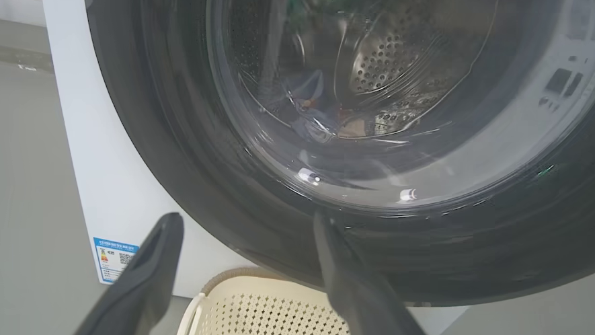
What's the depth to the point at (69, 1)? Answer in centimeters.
25.1 cm.
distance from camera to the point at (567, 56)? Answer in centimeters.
31.6 cm.
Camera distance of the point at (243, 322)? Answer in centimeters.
48.2 cm.
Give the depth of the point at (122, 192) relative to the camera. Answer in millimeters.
369 mm.
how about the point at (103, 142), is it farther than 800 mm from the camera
No.
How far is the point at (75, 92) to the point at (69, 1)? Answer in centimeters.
8.4 cm.
